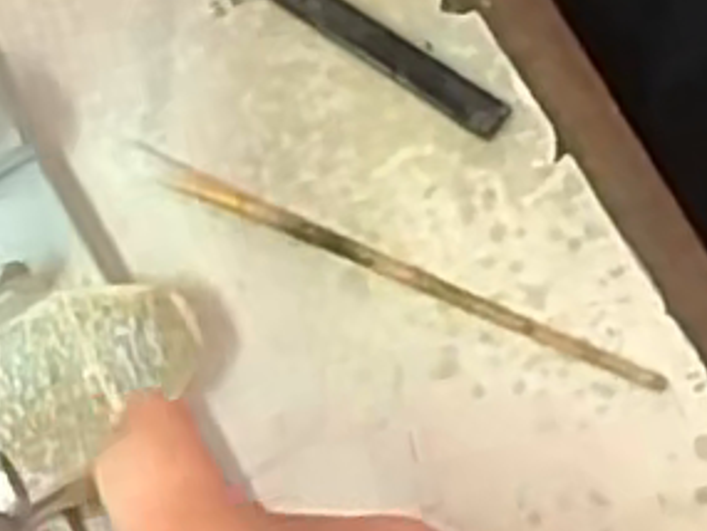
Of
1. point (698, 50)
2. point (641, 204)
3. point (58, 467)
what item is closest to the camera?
point (58, 467)

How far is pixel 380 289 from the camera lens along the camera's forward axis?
387mm

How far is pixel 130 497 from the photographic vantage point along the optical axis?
23.2 centimetres

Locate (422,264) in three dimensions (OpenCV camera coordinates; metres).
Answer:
(0.019, 0.000, 0.386)

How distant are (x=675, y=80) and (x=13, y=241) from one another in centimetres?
25.5

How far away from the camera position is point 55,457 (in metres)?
0.352

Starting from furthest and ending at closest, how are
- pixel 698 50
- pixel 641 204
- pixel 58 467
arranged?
pixel 698 50, pixel 641 204, pixel 58 467

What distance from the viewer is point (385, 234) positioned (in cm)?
38.9

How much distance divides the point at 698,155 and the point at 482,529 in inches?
7.70

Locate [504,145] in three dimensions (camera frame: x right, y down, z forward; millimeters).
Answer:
(42, -33, 392)

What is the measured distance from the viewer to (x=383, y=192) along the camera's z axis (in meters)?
0.391

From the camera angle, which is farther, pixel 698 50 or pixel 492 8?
pixel 698 50

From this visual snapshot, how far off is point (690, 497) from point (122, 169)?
0.174 m

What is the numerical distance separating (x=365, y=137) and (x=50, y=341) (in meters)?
0.103

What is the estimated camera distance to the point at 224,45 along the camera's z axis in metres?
0.399

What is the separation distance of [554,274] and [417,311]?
0.038 metres

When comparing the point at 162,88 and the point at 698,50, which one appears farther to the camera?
the point at 698,50

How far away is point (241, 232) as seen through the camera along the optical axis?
388 millimetres

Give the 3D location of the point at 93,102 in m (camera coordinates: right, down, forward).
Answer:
(-0.073, -0.046, 0.394)

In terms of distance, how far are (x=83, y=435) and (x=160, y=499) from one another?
127 millimetres

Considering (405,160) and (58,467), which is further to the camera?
(405,160)

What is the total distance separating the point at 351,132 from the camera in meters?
0.394

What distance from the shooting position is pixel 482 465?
1.234 ft
